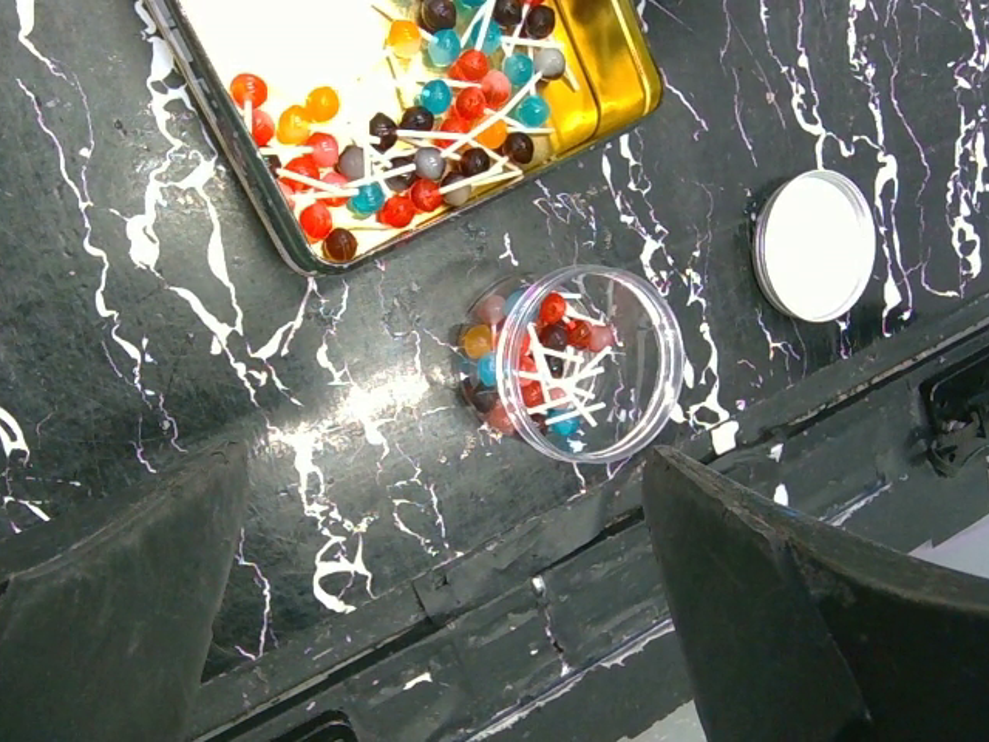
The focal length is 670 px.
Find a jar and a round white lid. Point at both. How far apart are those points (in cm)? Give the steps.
Jar: pixel (567, 340), depth ~ 31.8 cm
Round white lid: pixel (818, 220), depth ~ 38.4 cm
Difference in the image plane ~ 17.3 cm
Depth difference = 38.4 - 31.8 = 6.6 cm
Total distance = sqrt(difference in the image plane**2 + depth difference**2) = sqrt(17.3**2 + 6.6**2) = 18.5 cm
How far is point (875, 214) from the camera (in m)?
0.41
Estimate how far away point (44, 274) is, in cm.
25.2
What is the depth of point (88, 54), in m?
0.25
